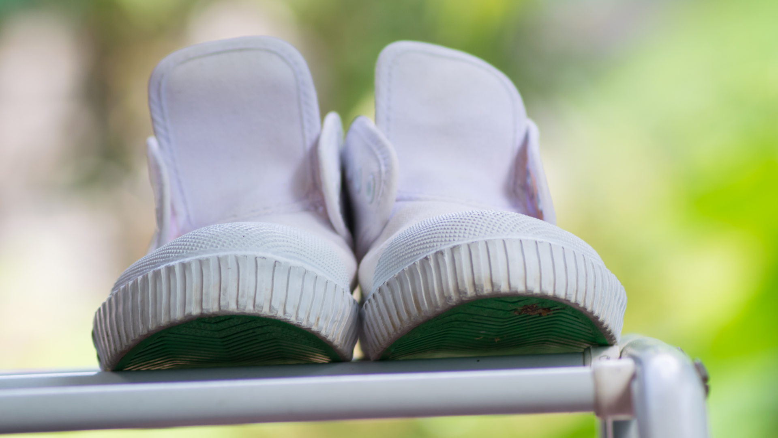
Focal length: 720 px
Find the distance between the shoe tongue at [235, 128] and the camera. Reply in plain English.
The z-distance from the camera to the shoe tongue at [235, 128] is 13.0 inches.
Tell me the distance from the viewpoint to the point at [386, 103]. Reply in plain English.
Along the camera's viewing axis, the point at [386, 103] is 13.2 inches out.
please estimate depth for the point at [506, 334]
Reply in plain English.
The picture puts the point at [506, 334] at a depth of 8.3 inches.
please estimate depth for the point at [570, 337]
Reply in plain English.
The point at [570, 337] lies at roughly 8.4 inches from the camera.
